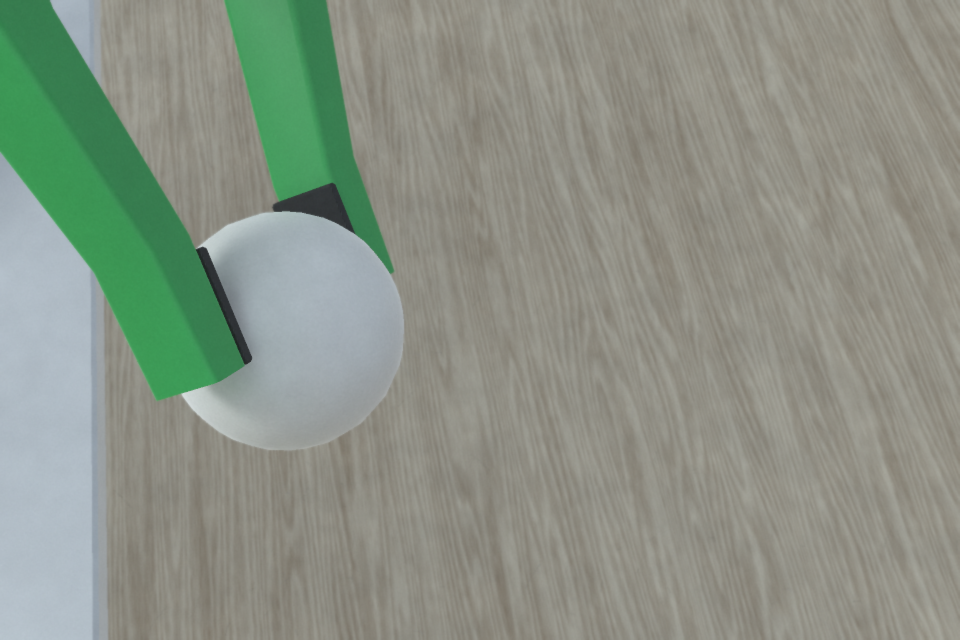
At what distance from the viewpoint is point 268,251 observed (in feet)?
0.97

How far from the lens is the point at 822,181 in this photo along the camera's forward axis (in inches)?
82.90

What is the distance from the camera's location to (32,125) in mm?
265

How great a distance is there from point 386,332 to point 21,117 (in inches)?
2.86

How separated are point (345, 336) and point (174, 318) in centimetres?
3.1

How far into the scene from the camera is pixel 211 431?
1.83 m

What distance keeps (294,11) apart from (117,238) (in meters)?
0.07

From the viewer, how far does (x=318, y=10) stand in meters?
0.33

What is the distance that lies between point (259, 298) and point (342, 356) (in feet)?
0.06

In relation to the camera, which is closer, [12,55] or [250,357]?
[12,55]

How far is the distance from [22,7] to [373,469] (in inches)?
61.35

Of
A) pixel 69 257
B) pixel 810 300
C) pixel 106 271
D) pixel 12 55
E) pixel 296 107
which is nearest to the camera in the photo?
pixel 12 55

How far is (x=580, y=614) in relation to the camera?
1698 millimetres

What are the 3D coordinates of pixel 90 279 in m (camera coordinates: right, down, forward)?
(-0.165, -0.017, 0.736)

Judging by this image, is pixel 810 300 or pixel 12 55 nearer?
pixel 12 55

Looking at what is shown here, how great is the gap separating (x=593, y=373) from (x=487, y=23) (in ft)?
1.97

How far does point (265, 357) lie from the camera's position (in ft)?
0.95

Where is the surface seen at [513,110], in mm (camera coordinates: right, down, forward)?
(42, -263, 2172)

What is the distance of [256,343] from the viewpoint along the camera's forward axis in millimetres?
290

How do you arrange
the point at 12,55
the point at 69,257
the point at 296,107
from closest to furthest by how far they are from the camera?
the point at 12,55 < the point at 296,107 < the point at 69,257

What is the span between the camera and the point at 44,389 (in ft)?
2.29

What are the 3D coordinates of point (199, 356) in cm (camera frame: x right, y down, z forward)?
(-4.5, 0.6, 27.9)

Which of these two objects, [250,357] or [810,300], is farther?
[810,300]
